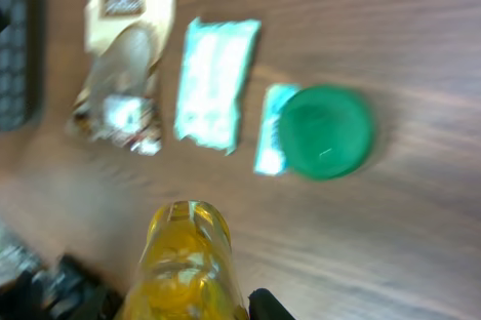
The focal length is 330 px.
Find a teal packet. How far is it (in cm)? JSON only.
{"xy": [219, 42], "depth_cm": 32.9}
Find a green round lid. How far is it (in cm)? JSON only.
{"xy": [326, 122], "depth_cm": 22.2}
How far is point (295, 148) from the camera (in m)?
0.237
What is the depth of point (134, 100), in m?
0.407
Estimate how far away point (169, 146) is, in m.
0.423
